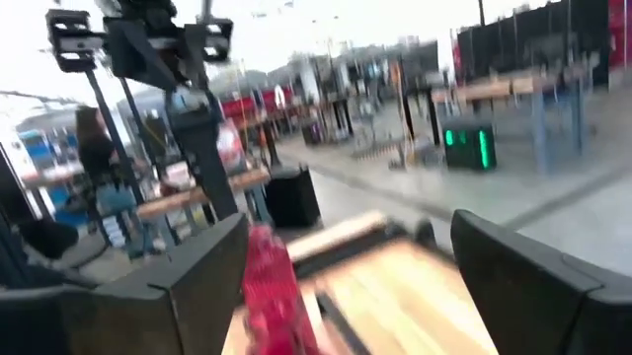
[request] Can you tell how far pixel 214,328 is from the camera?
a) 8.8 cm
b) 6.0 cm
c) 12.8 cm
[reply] a
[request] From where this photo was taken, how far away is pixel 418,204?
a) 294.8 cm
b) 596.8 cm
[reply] a
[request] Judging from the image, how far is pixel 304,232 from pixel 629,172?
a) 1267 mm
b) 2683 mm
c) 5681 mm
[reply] b
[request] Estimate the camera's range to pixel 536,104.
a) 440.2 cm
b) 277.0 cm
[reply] b
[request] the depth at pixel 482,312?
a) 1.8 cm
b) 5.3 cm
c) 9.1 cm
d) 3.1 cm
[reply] c
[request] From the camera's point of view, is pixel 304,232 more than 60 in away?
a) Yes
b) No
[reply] a
